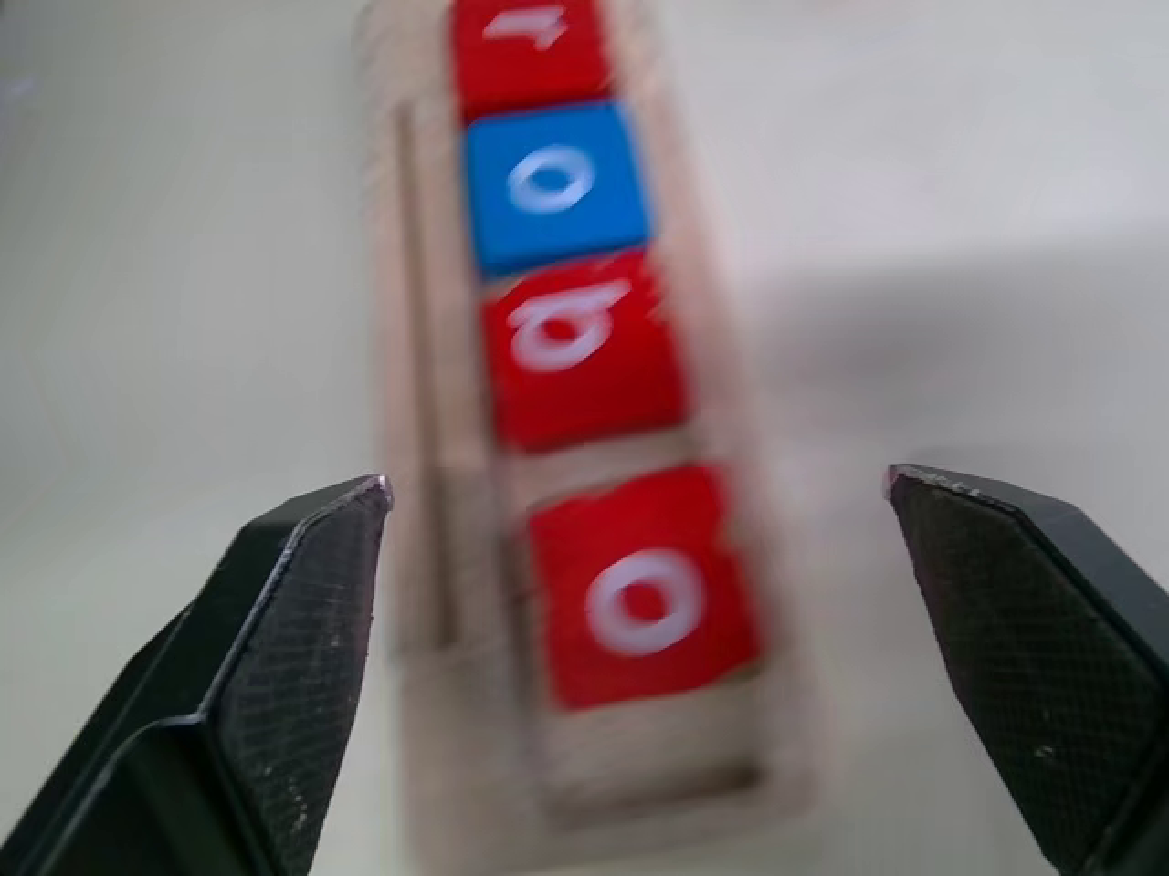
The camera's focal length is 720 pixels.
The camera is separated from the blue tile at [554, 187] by 5 in.
